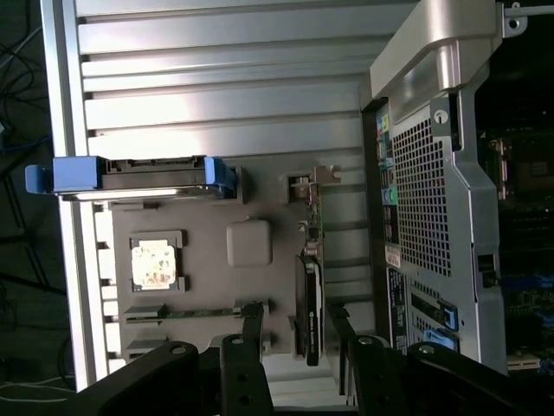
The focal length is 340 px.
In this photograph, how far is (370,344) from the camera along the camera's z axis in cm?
10.2

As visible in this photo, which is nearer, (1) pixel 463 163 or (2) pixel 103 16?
(1) pixel 463 163

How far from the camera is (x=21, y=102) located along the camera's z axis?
117.1 centimetres

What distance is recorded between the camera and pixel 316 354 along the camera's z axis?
0.29m

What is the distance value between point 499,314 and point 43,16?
1.606 ft

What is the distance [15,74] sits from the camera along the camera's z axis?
1171mm

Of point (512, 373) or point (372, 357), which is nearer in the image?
point (372, 357)

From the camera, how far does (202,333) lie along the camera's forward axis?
0.36 m

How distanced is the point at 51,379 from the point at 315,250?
4.506 ft

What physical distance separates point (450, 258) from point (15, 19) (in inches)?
61.36

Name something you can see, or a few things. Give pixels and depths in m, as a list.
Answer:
- gpu (312, 289): 0.285 m

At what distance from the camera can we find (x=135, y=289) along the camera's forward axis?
1.133ft

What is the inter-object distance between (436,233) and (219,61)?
275 mm

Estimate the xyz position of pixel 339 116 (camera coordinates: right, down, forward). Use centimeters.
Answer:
(6.8, -10.2, 36.3)

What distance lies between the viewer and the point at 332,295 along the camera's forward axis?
0.37 m

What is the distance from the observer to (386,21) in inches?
14.13

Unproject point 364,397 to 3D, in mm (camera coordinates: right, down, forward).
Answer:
(20, 42, 76)

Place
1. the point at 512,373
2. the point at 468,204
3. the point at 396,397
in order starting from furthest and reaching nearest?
1. the point at 512,373
2. the point at 468,204
3. the point at 396,397
